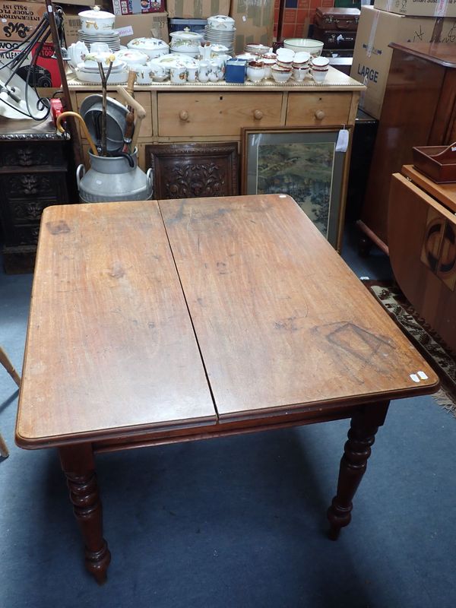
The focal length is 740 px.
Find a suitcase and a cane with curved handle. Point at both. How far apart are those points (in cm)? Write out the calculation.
Suitcase: pixel (337, 18), depth ≈ 490.3 cm
Cane with curved handle: pixel (82, 128), depth ≈ 328.9 cm
Offset in the image plane ≈ 177.0 cm
Depth offset = 490.3 − 328.9 = 161.4 cm
Total distance = √(offset in the image plane² + depth offset²) = √(177.0² + 161.4²) = 239.5 cm
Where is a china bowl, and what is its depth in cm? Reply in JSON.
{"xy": [304, 45], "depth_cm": 386.4}
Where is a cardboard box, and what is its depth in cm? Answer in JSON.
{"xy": [123, 26], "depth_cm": 383.1}
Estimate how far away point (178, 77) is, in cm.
353.6
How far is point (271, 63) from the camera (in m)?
3.66
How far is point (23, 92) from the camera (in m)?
3.67
